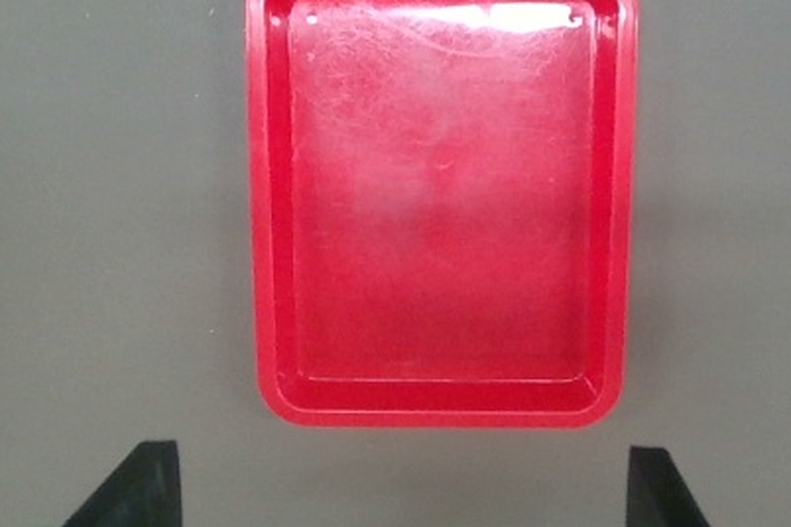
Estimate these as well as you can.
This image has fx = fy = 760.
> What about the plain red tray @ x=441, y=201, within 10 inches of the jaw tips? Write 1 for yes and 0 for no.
0
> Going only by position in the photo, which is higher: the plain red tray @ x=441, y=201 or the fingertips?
the plain red tray @ x=441, y=201
